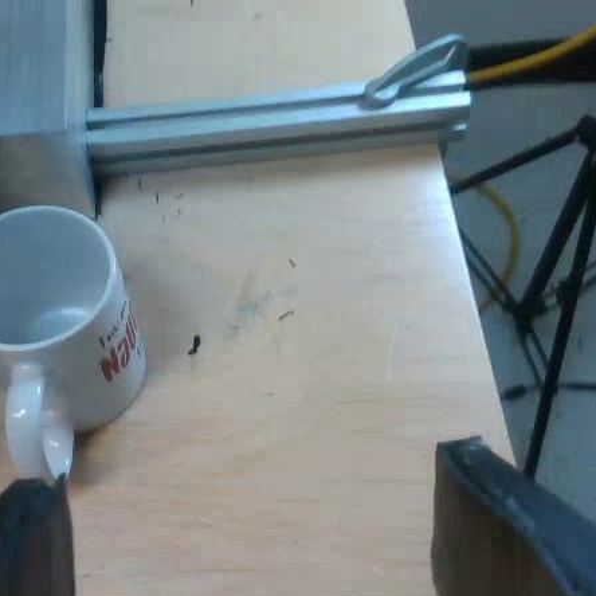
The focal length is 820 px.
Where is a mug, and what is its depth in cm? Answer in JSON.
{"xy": [38, 301], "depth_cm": 45.4}
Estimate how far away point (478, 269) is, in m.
1.354
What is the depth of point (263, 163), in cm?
53.0
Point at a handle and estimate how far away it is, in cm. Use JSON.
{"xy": [40, 436], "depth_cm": 36.7}
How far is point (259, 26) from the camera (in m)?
0.589
